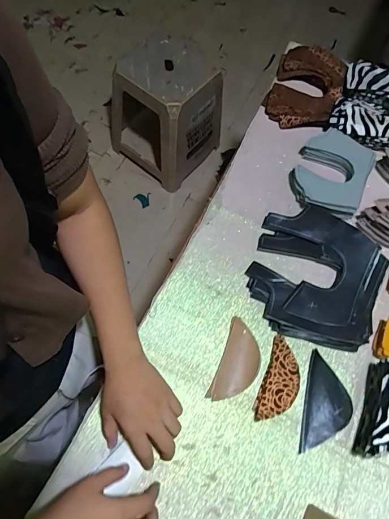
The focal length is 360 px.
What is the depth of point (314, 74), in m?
0.681
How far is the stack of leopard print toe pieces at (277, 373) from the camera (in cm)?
50.7
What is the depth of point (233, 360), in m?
0.509
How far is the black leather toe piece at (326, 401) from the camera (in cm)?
49.9
